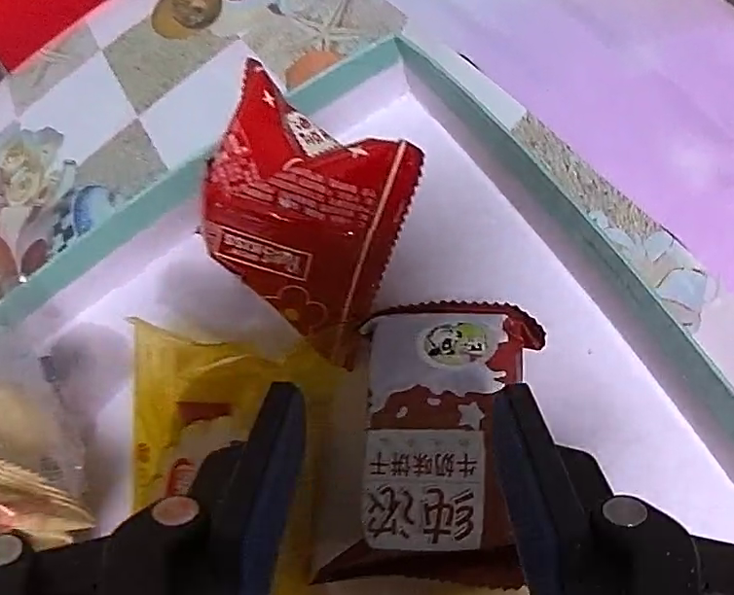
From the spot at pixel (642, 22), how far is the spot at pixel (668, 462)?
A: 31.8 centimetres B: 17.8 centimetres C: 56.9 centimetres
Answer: B
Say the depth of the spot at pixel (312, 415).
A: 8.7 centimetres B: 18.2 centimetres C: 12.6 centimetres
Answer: B
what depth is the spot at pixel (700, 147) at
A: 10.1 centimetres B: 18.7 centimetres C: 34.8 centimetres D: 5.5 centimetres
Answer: B
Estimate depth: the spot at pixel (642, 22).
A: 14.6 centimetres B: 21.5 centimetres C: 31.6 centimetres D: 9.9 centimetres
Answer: B
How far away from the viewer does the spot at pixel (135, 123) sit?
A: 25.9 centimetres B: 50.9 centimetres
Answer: A
